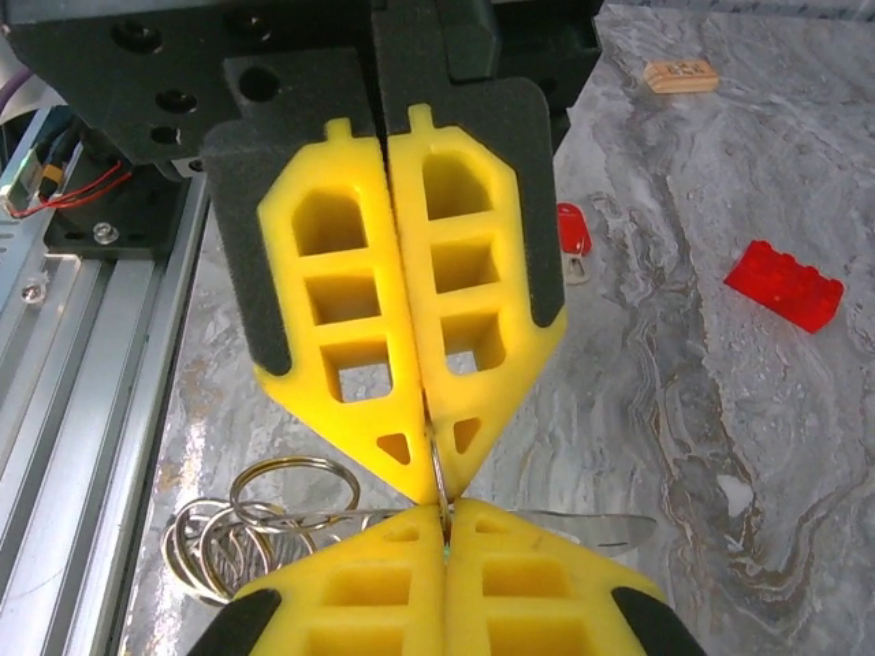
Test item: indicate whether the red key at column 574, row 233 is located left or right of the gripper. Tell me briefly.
My answer: right.

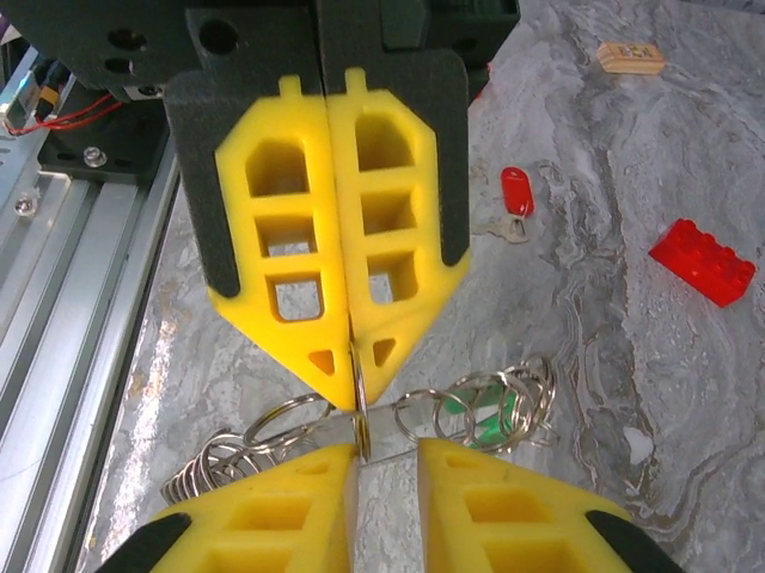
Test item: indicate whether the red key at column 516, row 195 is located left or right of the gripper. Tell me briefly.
My answer: right.

